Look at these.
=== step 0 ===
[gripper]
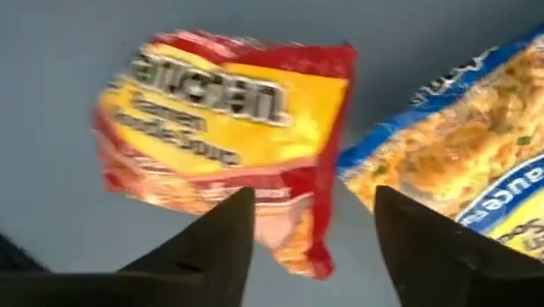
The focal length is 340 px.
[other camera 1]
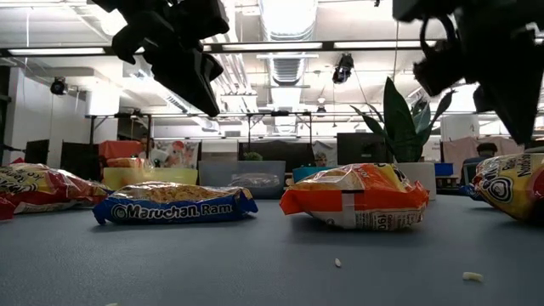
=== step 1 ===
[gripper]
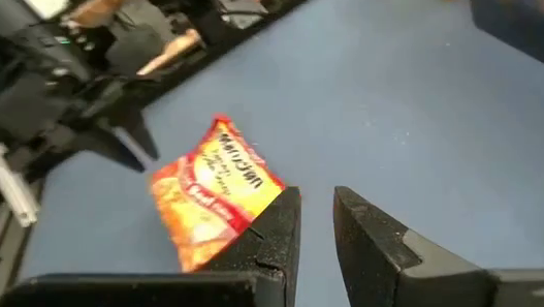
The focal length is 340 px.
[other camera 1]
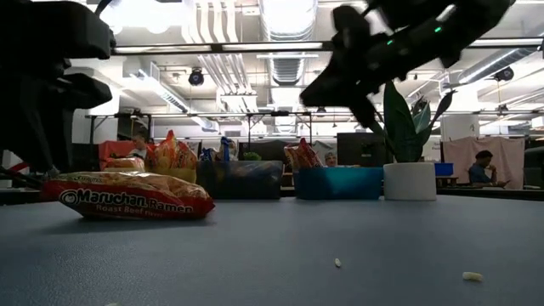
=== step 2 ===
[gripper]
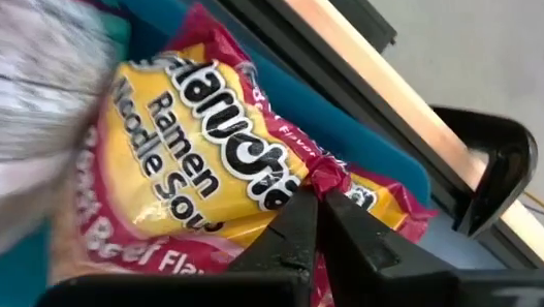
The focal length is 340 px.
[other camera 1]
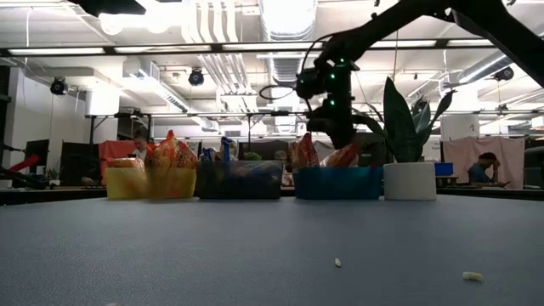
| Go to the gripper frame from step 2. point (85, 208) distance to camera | 109 mm |
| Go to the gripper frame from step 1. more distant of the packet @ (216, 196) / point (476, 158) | the packet @ (216, 196) |
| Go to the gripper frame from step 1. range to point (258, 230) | 75 mm |
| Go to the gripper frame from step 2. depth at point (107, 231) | 107 mm |
